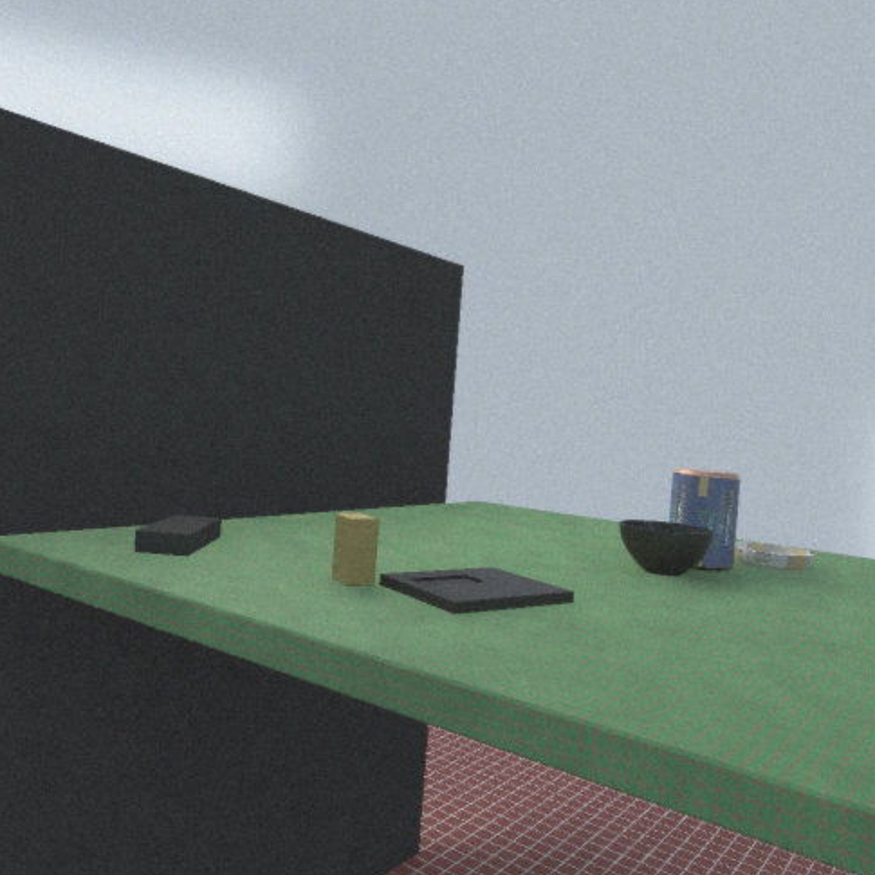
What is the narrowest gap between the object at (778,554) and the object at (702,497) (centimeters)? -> 3.2
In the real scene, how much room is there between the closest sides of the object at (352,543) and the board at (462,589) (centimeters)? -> 0.6
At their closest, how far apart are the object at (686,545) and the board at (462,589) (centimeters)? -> 17.1
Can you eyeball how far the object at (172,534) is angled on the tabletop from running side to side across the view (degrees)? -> 89
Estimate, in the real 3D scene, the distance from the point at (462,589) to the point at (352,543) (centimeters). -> 10.1
